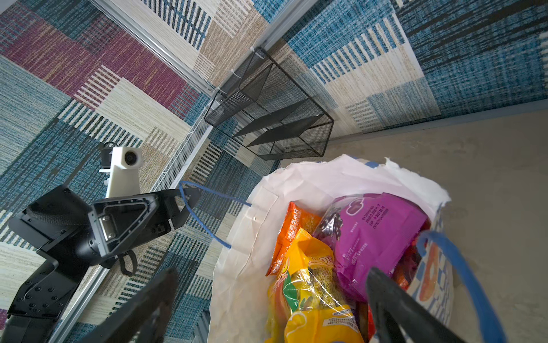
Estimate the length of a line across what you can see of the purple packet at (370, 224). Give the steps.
Physical size ≈ 12.4 cm
Edge pixels: (337, 275), (390, 194)
Size in pixels = √((390 − 337)² + (275 − 194)²) = 97 px
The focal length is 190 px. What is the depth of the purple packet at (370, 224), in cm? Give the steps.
Distance = focal length × physical size / size in pixels = 190 × 12.4 / 97 = 24.3 cm
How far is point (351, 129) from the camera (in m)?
0.636
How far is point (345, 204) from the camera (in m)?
0.307
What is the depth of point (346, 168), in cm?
26.4
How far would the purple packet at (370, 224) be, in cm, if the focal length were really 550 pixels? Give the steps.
Distance = focal length × physical size / size in pixels = 550 × 12.4 / 97 = 70.3 cm
